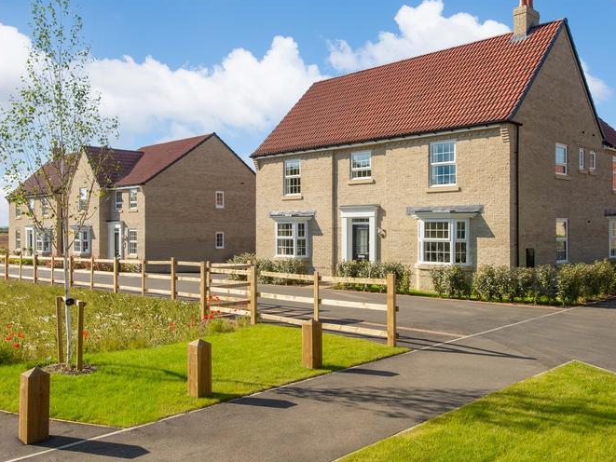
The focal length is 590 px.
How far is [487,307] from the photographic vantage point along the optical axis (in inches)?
723

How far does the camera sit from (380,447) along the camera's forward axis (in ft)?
21.6

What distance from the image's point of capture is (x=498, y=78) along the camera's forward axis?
23741 millimetres

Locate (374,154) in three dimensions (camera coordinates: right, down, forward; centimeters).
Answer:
(296, -342, 2614)

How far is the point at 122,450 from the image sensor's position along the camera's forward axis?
6.92 m

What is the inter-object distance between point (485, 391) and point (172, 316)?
31.8 ft

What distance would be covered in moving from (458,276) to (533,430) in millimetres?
14946

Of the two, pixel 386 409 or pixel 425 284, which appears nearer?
pixel 386 409

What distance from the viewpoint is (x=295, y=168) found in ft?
98.0

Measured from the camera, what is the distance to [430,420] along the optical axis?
7.46 metres

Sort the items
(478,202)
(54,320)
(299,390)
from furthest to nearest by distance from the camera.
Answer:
(478,202), (54,320), (299,390)

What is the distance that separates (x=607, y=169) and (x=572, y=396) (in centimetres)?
2267

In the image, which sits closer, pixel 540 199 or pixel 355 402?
pixel 355 402

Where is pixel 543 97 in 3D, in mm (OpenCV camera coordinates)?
(9575, -5436, 23355)

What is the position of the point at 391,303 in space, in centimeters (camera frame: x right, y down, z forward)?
(175, 150, 1216)

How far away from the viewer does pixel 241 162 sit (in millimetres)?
46080

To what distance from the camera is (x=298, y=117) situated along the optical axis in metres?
31.9

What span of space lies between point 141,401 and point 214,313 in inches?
275

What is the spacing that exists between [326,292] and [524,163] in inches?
359

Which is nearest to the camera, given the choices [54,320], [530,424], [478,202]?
[530,424]

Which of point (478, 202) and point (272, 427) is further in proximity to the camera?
point (478, 202)

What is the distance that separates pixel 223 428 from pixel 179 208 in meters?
35.6

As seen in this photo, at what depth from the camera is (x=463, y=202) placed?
22699 mm
